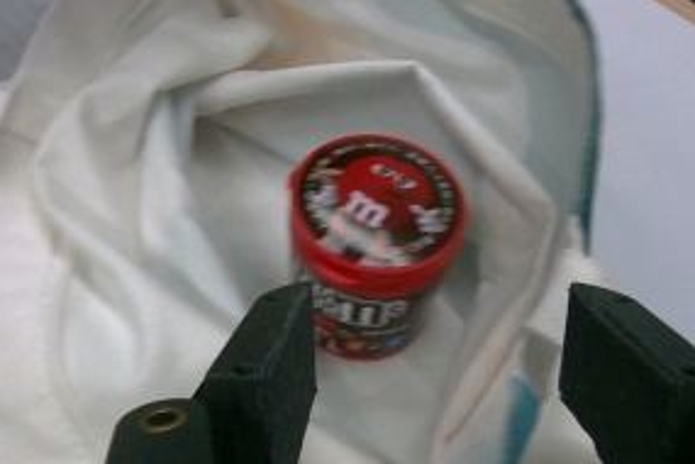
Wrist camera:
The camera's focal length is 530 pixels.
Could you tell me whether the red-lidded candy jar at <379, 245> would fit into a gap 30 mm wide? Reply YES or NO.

NO.

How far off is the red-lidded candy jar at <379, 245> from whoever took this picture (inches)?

7.0 in.

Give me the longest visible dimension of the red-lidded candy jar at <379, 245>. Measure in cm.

9.1 cm.

